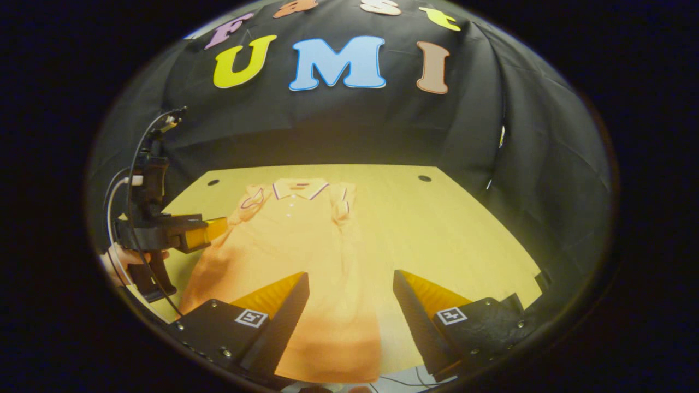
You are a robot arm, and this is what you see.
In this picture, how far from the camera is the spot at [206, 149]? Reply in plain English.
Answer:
Around 0.554 m.
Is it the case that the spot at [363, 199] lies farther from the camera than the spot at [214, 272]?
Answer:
yep
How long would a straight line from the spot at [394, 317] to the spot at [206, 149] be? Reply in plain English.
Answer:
My estimate is 0.932 m.
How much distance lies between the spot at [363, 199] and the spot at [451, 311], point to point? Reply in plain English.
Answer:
It's about 0.419 m.
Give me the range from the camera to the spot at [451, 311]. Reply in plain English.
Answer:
Around 0.062 m.
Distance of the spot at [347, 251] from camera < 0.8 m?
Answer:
yep
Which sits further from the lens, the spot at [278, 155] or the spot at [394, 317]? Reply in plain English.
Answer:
The spot at [278, 155], I'd say.
